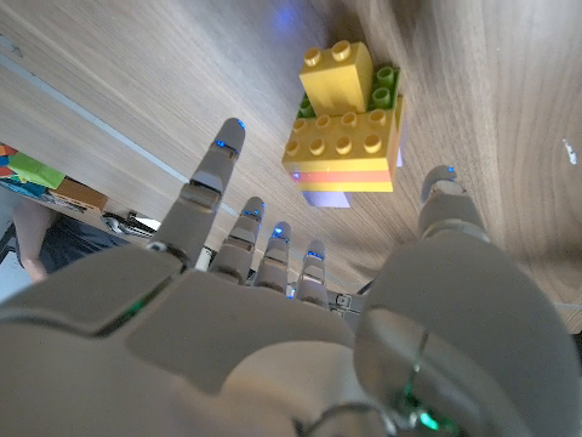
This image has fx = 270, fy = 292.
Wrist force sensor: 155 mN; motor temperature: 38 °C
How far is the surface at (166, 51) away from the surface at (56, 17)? Estimated: 8.0 centimetres.
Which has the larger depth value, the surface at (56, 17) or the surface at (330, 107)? The surface at (56, 17) is more distant.
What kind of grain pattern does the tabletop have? Wood
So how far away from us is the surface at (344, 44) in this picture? The camera is 13.1 centimetres from the surface at (344, 44).
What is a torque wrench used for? It is used to tighten bolts or nuts to a specific torque.
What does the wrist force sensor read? The wrist force sensor reads 155 mN.
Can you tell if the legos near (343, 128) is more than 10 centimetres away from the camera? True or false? True.
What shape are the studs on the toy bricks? Round, like short cylinders
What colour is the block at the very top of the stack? Yellow
